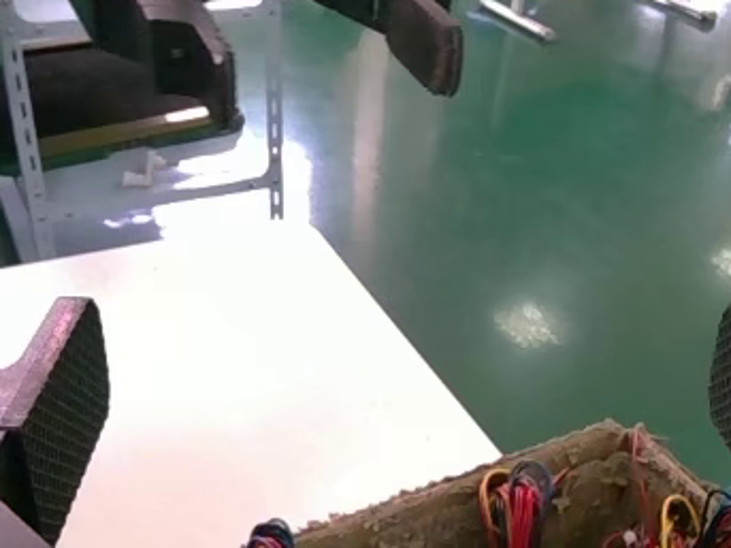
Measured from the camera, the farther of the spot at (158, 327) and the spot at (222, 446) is the spot at (158, 327).
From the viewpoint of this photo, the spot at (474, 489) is 17.7 inches away.
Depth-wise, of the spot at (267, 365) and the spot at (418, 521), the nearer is the spot at (418, 521).
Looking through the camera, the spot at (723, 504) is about 16.6 inches away.
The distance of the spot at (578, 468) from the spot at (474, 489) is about 2.6 inches.
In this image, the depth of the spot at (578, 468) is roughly 19.0 inches.
